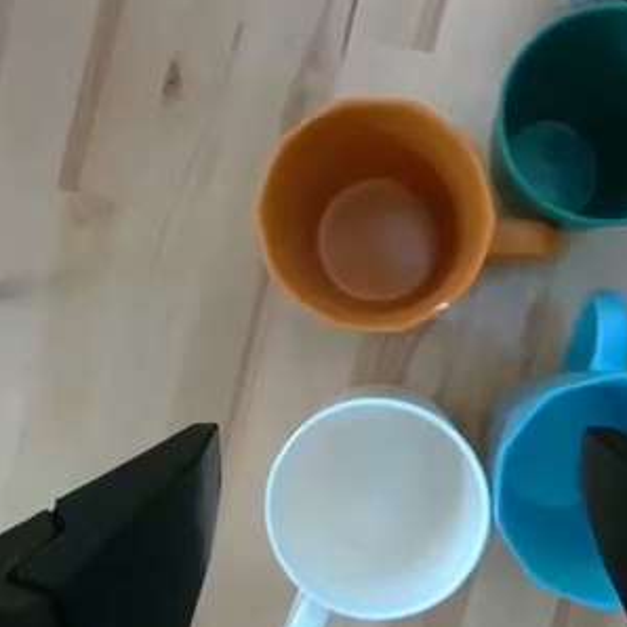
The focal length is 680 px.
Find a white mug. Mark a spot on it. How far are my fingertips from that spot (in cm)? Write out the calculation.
Where the fingertips would meet: at (403, 453), depth ≈ 11.0 cm
White mug: at (377, 508), depth ≈ 32.3 cm
Forward = object depth − fingertip depth = 32.3 − 11.0 = 21.3 cm
Right of the fingertips ≈ 0.7 cm
Down from the fingertips ≈ 6.3 cm
Total distance = √(forward² + right² + down²) = √(21.3² + 0.7² + 6.3²) = 22.2 cm
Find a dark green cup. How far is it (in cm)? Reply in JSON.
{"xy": [611, 112], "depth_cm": 30.3}
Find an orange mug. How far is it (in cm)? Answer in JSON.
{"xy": [377, 234], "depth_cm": 34.1}
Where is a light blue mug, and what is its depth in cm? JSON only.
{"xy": [543, 484], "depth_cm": 34.0}
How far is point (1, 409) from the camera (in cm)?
36.4
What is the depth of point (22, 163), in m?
0.359
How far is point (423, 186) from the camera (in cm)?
32.1
